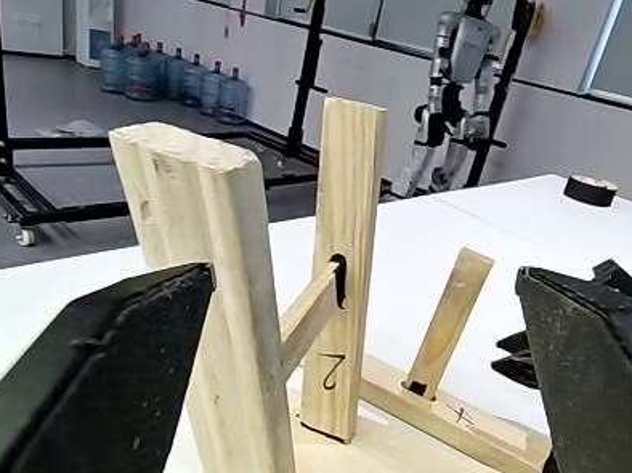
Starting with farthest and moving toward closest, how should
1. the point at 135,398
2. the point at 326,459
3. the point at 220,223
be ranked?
the point at 326,459 → the point at 220,223 → the point at 135,398

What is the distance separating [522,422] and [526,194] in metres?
0.798

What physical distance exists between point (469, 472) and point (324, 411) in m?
0.101

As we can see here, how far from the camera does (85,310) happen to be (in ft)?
0.250

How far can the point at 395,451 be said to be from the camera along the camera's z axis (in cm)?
31.2

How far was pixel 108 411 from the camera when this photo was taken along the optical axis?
0.230 ft

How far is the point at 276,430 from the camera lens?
0.186 m

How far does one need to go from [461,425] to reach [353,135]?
9.45 inches

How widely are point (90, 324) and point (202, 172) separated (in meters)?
0.061

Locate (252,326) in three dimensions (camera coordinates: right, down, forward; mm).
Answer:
(-19, 28, 152)

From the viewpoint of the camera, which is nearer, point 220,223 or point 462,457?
point 220,223

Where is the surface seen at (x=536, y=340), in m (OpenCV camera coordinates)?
(0.042, 0.020, 0.088)

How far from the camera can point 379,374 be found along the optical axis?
14.98 inches

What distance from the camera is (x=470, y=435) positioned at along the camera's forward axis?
33.9 cm

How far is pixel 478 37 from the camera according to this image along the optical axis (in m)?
1.962

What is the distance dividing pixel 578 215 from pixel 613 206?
0.225 meters

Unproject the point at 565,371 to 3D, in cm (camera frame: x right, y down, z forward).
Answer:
(4.1, 2.2, 7.6)

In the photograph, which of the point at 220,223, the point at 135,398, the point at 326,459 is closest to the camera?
the point at 135,398

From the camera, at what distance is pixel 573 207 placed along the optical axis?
1038 millimetres

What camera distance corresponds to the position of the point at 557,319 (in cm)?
7.9

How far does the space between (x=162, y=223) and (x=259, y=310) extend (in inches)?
1.46
